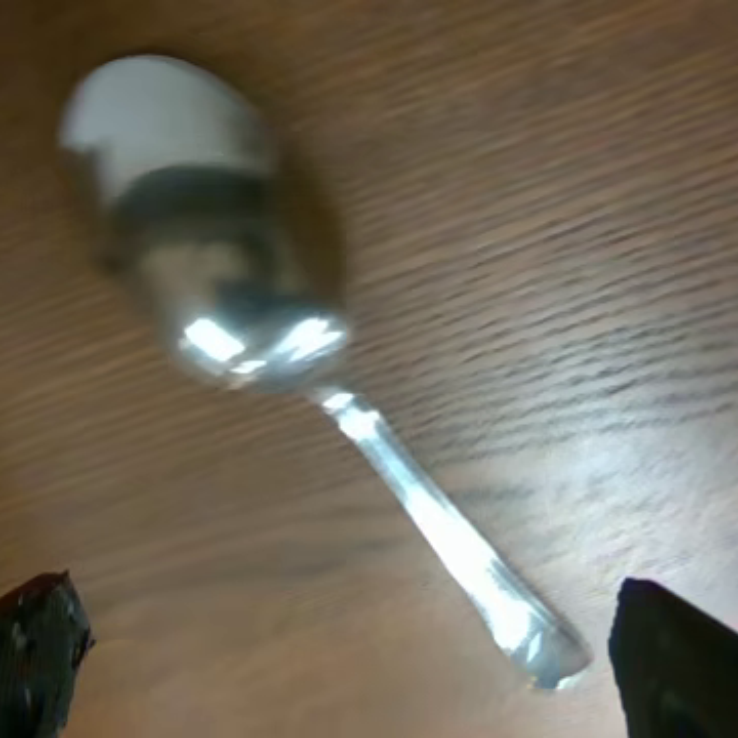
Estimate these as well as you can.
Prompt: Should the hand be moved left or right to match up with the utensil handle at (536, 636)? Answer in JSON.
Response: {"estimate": "right"}

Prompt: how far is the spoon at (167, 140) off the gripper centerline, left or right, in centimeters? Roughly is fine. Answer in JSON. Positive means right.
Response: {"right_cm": -3}

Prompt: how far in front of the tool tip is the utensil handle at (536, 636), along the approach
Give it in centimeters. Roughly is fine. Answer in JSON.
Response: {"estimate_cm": 6}

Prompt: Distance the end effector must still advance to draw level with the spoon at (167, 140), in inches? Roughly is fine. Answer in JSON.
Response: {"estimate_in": 2}

